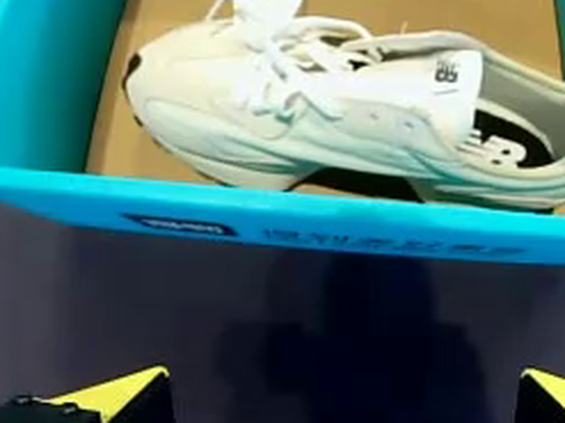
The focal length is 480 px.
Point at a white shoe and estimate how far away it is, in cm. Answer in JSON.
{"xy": [261, 97], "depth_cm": 23.5}
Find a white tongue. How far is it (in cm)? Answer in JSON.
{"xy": [440, 85], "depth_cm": 21.6}
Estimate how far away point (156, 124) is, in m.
0.263
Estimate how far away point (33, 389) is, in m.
0.276
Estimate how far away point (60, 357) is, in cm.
28.4
